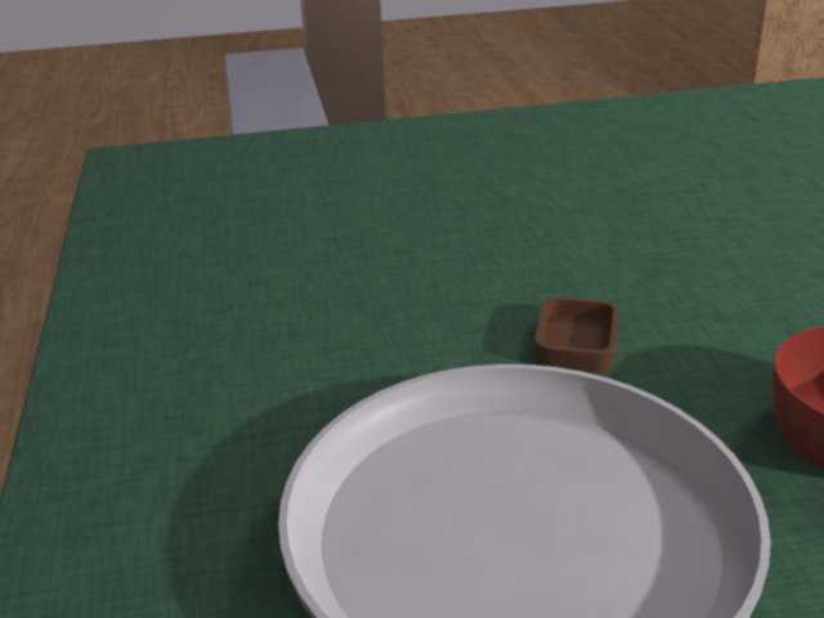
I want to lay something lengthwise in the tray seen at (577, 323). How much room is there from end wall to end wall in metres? 0.06 m
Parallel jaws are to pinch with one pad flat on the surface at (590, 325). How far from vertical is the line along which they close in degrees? 0 deg
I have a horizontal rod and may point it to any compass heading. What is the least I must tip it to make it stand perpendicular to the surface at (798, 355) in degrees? 7 deg
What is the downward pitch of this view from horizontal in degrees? 31 deg
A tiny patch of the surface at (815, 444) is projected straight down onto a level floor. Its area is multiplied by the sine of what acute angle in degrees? 12 deg
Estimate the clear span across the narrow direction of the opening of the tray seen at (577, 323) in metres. 0.05 m
